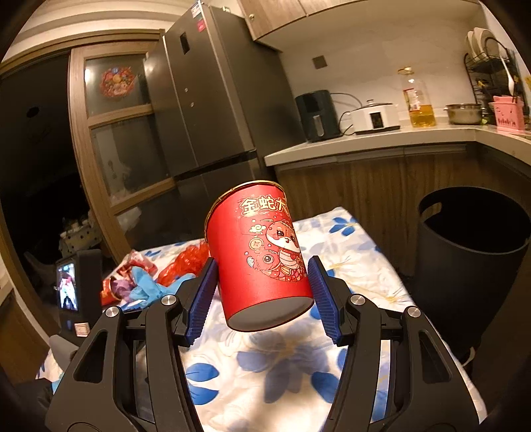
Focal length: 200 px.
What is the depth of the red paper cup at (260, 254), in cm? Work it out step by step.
Real size: about 4.7 cm
Opposite edges: (218, 265), (298, 245)
Size in the image = sqrt((298 - 218)^2 + (265 - 245)^2) = 82 px
Distance from the camera = focal length * real size / size in the image = 200 * 4.7 / 82 = 11.5 cm
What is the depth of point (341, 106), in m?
1.115
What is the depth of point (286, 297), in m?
0.091
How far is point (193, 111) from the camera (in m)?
0.931
